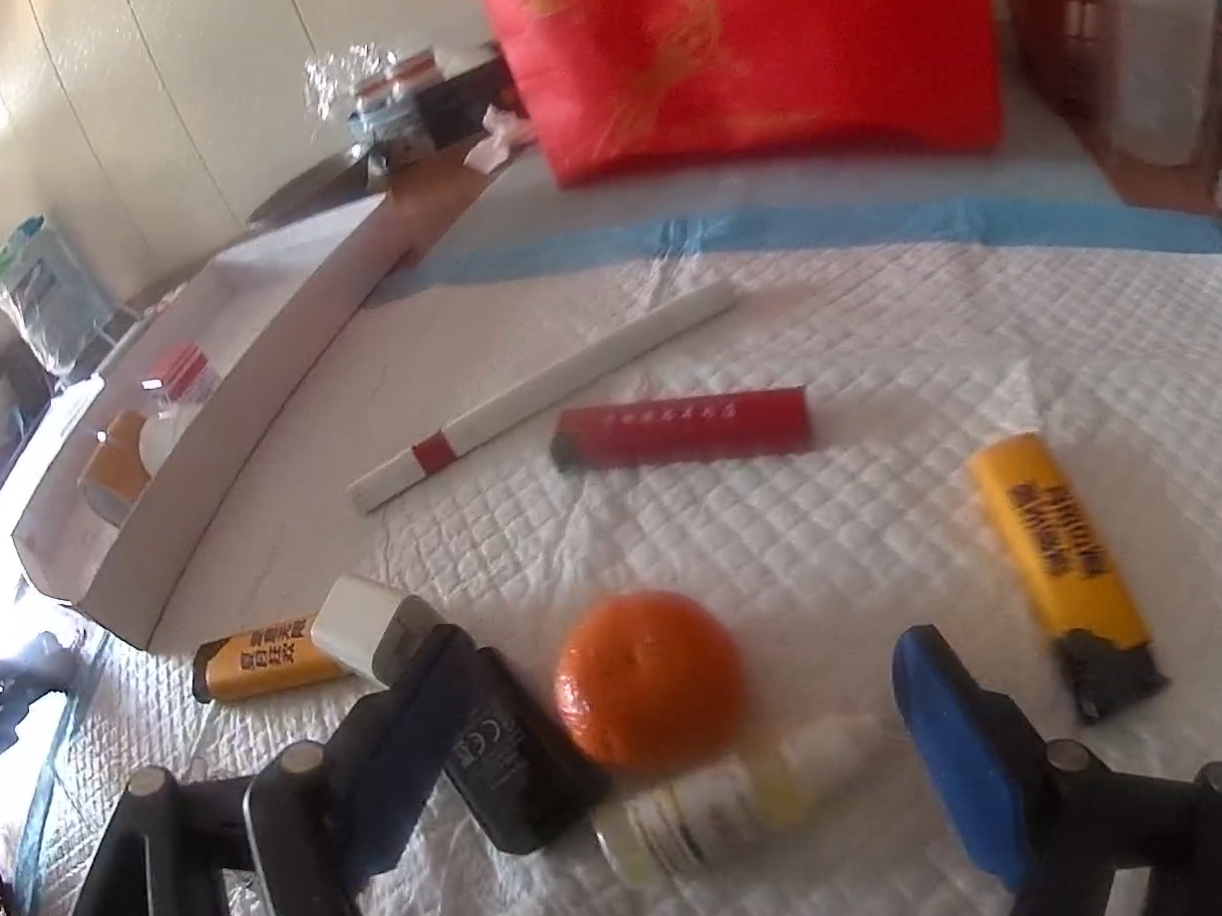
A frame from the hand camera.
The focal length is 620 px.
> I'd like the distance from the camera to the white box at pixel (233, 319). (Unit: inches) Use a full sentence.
From where the picture was taken, the white box at pixel (233, 319) is about 15 in away.
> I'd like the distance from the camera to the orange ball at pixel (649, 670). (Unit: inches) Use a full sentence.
From where the picture was taken, the orange ball at pixel (649, 670) is about 4 in away.
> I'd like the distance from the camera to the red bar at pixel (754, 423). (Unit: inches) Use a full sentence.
From where the picture was taken, the red bar at pixel (754, 423) is about 7 in away.
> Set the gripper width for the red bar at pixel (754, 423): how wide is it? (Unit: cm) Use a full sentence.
The red bar at pixel (754, 423) is roughly 2 cm across.
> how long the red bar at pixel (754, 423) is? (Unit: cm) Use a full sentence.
Tip to tip, the red bar at pixel (754, 423) measures about 8 cm.
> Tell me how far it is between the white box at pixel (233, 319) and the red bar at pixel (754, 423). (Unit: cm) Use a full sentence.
Between the white box at pixel (233, 319) and the red bar at pixel (754, 423), the distance is 44 cm.
